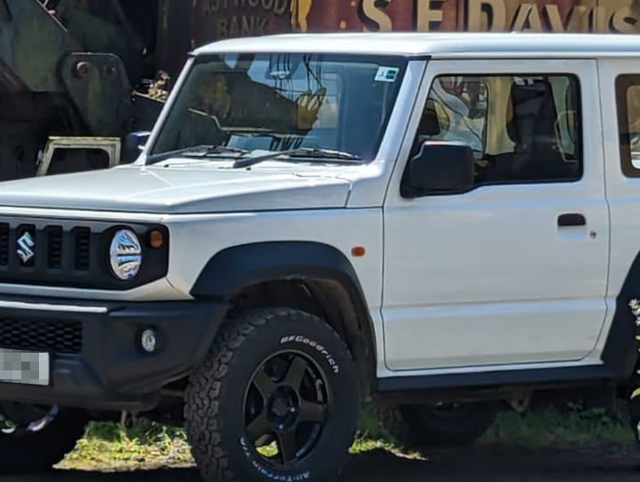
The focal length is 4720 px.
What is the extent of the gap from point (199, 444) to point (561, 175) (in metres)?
2.54

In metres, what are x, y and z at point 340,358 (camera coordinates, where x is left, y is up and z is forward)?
(-0.08, -0.43, 17.31)

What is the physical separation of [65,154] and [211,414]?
5612mm

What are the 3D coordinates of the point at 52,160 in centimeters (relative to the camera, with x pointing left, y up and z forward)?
(126, 38, 2218)

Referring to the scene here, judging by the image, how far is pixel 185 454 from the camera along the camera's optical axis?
19.9m

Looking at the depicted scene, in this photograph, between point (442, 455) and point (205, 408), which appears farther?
point (442, 455)

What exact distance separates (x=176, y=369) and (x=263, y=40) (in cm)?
291

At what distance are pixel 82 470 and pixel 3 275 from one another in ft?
5.84

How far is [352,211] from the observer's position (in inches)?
688

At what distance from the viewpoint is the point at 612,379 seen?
1897 cm

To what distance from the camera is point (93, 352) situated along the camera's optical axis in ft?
55.1

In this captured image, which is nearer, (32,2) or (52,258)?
(52,258)

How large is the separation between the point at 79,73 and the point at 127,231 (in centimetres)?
593

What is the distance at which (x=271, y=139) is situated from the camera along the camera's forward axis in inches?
729

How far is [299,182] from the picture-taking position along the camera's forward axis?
17422mm

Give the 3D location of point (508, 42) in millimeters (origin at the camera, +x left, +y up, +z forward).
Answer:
(-750, 788, 18766)

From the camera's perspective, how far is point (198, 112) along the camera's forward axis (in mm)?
19388

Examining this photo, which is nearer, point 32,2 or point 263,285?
point 263,285

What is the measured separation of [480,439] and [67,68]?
9.50 feet

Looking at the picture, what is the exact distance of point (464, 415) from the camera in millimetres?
21154

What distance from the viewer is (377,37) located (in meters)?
18.7
